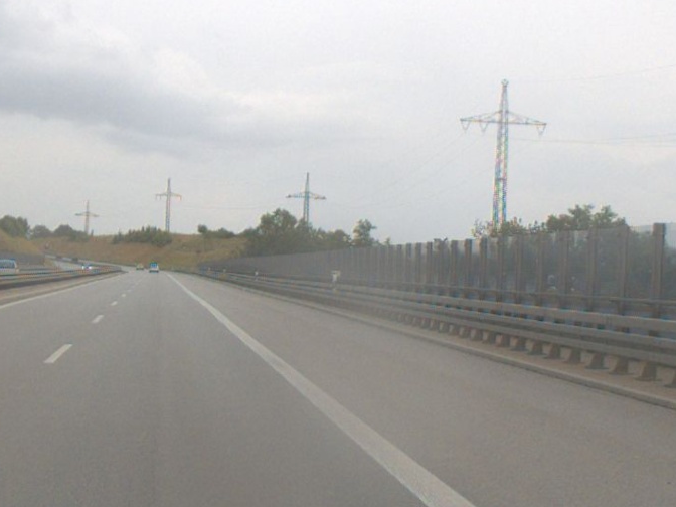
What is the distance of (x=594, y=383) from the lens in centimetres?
2201

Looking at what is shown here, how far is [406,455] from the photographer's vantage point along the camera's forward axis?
13257mm

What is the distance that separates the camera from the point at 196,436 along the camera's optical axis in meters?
14.3

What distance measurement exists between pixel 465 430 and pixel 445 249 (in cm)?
3118

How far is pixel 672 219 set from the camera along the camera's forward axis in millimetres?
26426

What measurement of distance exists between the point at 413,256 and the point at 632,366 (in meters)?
28.3

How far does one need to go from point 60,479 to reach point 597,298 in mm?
20523

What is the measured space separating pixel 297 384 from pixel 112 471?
8.90m

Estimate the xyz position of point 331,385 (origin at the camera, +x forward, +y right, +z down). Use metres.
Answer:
(20.82, -0.10, 1.61)

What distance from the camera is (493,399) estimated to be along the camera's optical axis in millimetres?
18999

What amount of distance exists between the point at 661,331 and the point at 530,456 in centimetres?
1006

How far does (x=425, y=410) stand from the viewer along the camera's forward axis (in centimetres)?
1737

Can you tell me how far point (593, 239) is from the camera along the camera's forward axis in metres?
30.4

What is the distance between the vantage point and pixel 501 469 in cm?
1245

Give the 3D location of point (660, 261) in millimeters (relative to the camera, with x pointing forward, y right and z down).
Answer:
(26479, 5127, 123)

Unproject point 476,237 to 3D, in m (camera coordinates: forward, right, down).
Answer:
(42.33, 3.54, -0.38)

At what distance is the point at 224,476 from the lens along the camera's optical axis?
38.1 feet
